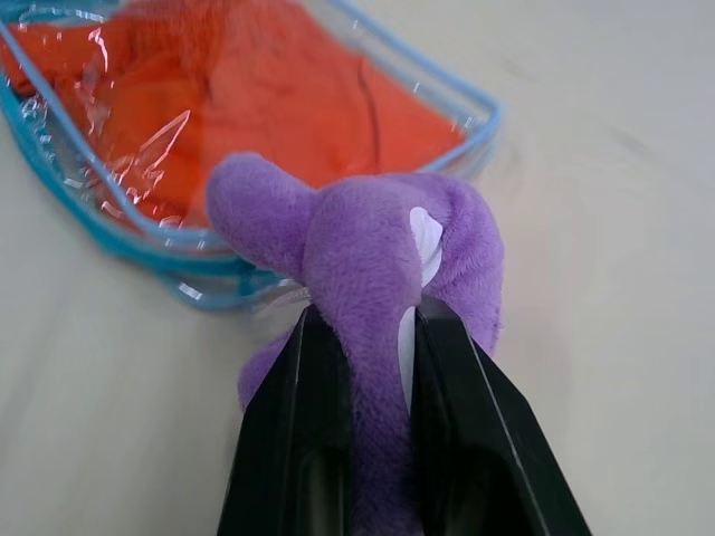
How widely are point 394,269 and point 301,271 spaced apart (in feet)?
0.08

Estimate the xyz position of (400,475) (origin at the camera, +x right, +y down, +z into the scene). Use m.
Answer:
(0.007, 0.030, 0.063)

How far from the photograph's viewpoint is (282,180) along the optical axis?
97 mm

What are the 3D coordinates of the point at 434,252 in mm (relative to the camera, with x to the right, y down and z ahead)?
(19, -3, 102)

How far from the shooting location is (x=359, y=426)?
0.06 metres

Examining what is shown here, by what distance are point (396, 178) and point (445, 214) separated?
1.6 cm

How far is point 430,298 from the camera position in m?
0.08

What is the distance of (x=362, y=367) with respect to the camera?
6.5cm

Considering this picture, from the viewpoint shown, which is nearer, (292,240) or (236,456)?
(236,456)

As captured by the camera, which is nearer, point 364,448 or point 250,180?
point 364,448

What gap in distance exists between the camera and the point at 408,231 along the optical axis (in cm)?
7.8

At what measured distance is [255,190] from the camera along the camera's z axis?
0.10 metres

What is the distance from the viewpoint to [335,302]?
0.07m

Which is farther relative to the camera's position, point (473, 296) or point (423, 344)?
point (473, 296)

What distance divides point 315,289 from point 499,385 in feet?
0.11

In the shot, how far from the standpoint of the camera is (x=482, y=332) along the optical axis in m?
0.10

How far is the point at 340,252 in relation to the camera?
0.07 metres

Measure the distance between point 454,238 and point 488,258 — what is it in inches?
0.40

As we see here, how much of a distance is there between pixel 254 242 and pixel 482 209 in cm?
5.7

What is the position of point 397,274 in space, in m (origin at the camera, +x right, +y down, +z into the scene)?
(0.007, 0.001, 0.071)
